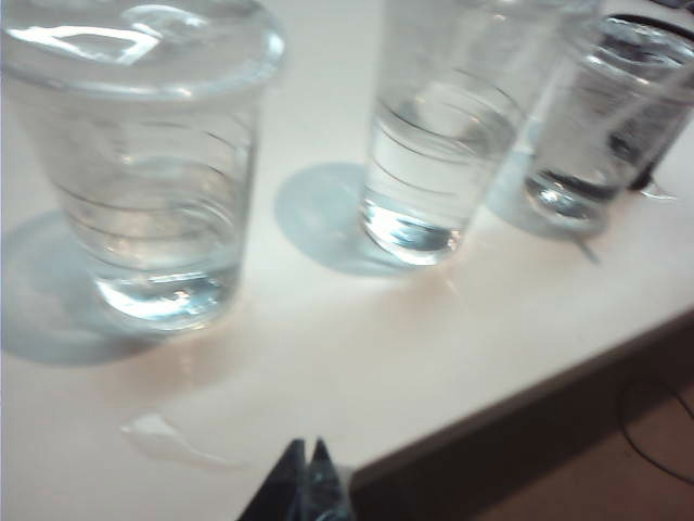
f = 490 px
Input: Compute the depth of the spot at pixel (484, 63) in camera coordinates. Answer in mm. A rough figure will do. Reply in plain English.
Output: Depth: 196 millimetres.
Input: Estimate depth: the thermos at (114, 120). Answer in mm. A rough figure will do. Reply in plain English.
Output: I'd need a view that shows the thermos, and this one doesn't.
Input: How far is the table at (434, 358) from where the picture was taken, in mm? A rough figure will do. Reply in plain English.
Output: Its depth is about 241 millimetres.
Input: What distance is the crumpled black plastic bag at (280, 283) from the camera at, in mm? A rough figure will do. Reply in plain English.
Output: I can't answer that: there isn't a crumpled black plastic bag in the photo.
